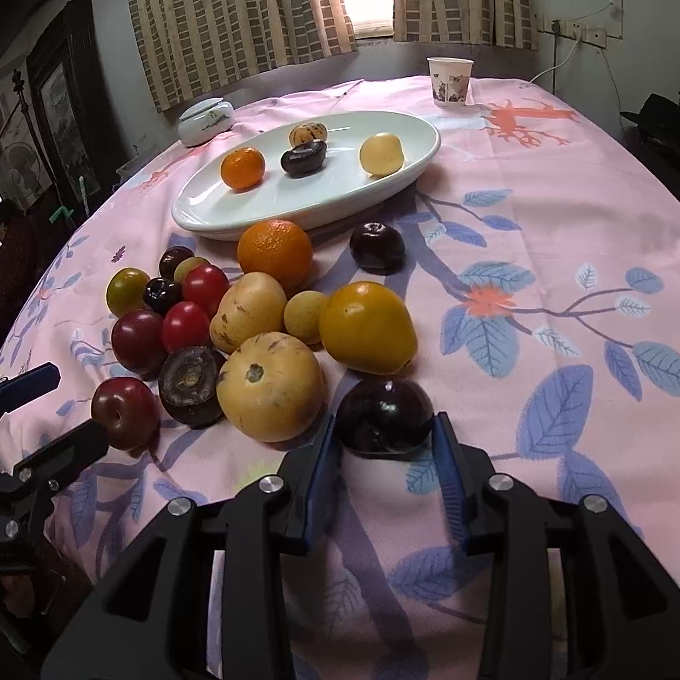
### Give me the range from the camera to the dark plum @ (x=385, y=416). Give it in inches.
4.1

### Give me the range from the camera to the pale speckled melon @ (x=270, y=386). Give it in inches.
4.5

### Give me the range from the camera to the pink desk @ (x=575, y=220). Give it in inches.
7.6

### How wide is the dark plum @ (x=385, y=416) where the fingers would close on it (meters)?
0.033

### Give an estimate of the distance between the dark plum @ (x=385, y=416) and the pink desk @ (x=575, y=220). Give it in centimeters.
19.8

